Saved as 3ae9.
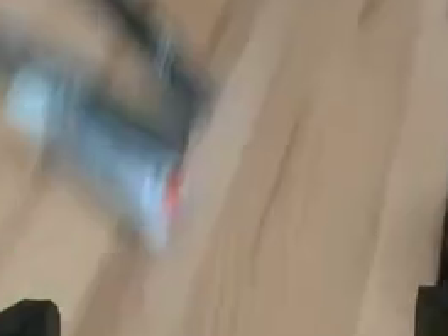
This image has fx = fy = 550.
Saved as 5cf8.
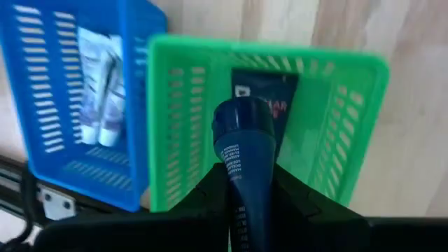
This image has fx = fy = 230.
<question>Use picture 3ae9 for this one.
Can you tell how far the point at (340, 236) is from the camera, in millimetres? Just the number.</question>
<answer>328</answer>
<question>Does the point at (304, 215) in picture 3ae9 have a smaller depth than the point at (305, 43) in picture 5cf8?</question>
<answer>no</answer>
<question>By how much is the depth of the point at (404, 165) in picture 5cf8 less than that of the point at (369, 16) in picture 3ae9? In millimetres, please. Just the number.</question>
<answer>258</answer>
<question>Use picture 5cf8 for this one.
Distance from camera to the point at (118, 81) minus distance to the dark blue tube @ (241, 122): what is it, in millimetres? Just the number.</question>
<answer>96</answer>
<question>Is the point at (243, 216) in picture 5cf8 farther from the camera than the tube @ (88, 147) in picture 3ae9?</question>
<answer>no</answer>
